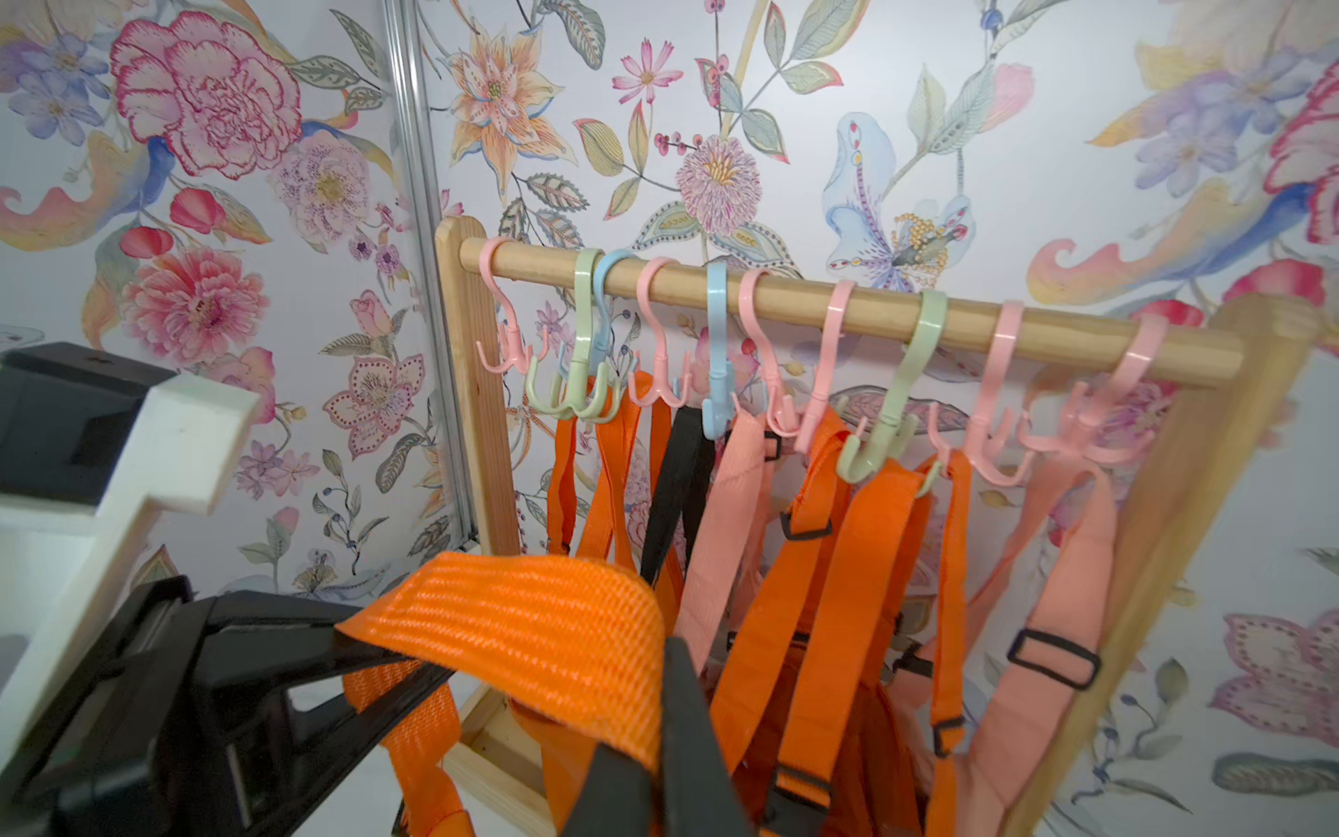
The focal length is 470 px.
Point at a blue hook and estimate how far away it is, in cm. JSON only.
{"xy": [718, 405], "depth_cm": 36.5}
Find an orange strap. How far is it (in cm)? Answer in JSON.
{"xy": [764, 637], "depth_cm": 34.1}
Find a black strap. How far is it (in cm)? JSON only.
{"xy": [690, 451], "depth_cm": 37.9}
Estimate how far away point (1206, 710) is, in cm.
43.8
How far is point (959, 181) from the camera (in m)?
0.42
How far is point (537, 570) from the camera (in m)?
0.11
